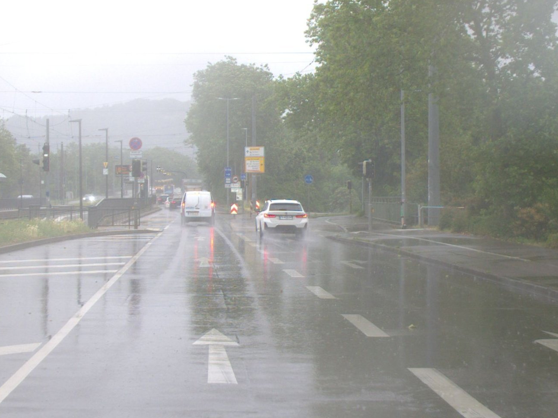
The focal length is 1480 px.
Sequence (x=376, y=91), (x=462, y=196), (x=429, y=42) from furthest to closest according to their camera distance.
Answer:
1. (x=462, y=196)
2. (x=376, y=91)
3. (x=429, y=42)

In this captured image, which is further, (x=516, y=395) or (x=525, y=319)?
(x=525, y=319)

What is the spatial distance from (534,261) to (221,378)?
1974cm

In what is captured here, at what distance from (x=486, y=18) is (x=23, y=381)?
117 feet

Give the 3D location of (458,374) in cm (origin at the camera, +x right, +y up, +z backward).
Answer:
(155, -142, -1287)

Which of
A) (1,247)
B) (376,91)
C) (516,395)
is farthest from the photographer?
(376,91)

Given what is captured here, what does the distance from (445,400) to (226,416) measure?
1855 mm

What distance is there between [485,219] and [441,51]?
39.4ft

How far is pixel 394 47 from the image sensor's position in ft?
150

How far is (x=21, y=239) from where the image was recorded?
3974 cm

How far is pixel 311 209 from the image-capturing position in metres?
54.5

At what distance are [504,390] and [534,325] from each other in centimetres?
3486

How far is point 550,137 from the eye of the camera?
46.5 metres

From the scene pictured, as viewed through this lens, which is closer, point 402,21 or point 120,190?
point 402,21

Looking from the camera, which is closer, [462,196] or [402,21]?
[402,21]

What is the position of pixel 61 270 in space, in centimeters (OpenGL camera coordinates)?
(-412, -116, -2790)

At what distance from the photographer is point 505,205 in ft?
160

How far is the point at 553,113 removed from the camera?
4710 cm

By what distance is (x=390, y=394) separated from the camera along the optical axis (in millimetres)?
11509

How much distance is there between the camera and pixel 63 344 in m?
15.0

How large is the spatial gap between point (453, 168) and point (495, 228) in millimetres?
17526

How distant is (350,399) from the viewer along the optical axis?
11198 millimetres

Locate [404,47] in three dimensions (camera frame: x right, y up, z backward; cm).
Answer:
(387, 497, -4608)
